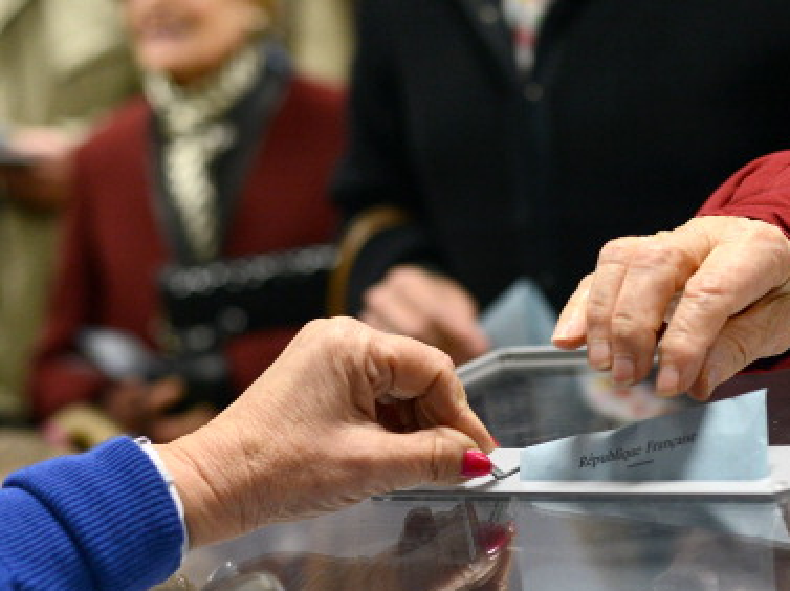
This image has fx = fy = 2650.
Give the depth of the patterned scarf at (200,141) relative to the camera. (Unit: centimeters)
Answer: 437.5 centimeters.
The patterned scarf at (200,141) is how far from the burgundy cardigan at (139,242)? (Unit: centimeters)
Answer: 20.5 centimeters.
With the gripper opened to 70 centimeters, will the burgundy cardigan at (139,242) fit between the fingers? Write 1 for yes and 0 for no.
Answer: 1
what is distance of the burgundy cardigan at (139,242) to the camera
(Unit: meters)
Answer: 4.433 meters.
